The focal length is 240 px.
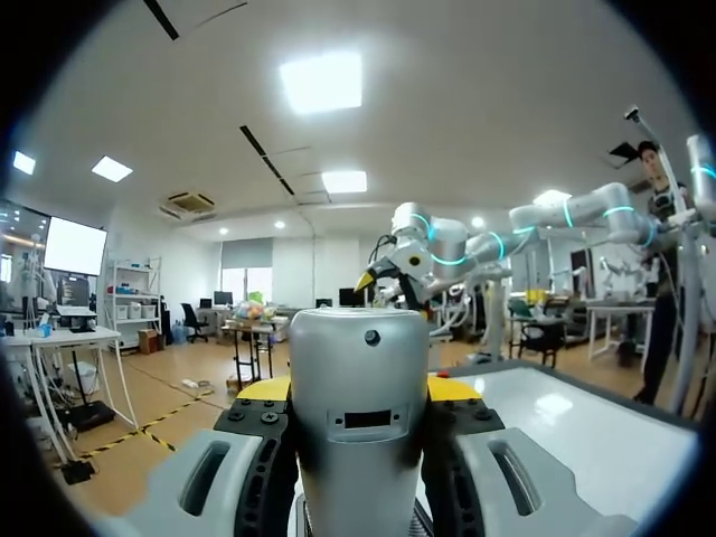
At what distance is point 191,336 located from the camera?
4.013 metres

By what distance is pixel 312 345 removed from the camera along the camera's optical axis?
0.233 feet

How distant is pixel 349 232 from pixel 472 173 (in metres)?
2.802

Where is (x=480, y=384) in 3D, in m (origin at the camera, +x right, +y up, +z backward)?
(0.308, -0.283, -0.525)

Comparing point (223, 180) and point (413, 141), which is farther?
point (223, 180)

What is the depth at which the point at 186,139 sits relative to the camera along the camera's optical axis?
1.618 metres

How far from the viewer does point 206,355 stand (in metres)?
3.200

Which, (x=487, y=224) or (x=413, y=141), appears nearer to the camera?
(x=413, y=141)

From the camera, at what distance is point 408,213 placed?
0.611 meters

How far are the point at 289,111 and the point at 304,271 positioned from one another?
342.1 cm

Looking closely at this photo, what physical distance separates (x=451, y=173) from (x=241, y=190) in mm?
3107

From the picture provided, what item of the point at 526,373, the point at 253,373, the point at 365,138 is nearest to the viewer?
the point at 526,373

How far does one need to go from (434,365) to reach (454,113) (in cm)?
220.5

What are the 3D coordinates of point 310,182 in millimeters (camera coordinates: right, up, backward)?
(-768, 1362, -3183)

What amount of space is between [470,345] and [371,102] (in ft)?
12.975

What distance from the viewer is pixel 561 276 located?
146.99 inches

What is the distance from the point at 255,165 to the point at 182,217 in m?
2.479

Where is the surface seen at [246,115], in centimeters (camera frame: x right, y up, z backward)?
(-106.8, 147.4, -159.8)

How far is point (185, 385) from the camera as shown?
73.30 inches

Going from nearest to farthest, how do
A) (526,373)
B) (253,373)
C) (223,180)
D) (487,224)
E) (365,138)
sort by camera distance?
(526,373)
(253,373)
(365,138)
(223,180)
(487,224)

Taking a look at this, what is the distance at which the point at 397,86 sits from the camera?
1.462m

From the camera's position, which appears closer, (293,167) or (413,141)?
(413,141)

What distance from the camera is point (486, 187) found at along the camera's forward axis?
126.09 inches
